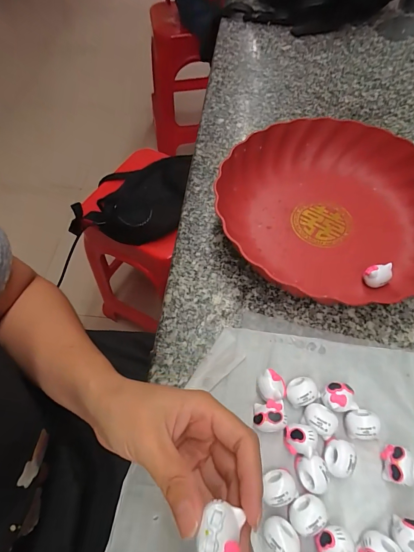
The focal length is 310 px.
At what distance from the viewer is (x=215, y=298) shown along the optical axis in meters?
0.314

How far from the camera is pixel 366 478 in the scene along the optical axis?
0.228 metres

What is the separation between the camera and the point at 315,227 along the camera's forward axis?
356mm

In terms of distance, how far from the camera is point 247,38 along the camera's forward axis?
0.611 m

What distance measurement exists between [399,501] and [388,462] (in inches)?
1.08

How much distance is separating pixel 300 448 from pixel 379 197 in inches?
11.79

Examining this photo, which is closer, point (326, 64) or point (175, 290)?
point (175, 290)

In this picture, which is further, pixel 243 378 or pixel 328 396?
pixel 243 378

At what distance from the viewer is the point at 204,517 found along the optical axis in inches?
5.73

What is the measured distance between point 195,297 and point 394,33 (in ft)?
2.157

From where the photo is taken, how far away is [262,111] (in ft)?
1.585

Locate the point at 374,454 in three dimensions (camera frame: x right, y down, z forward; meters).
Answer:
(0.130, 0.139, 0.236)

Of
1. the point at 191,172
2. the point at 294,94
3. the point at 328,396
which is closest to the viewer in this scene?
the point at 328,396

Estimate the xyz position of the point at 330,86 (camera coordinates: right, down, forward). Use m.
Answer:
(0.197, -0.301, 0.512)

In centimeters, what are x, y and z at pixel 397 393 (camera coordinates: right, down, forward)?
(16.0, 9.9, 25.9)

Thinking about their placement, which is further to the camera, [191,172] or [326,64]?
[326,64]

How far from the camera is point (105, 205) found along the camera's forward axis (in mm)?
672

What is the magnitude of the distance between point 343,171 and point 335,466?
0.330 m

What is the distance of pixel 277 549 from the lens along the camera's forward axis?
193 mm

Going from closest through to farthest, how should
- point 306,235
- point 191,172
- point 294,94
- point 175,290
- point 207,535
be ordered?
point 207,535 < point 175,290 < point 306,235 < point 191,172 < point 294,94

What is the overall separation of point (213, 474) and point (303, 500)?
0.076 meters

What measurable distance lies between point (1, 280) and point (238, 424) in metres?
0.232

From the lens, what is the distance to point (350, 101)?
0.490m
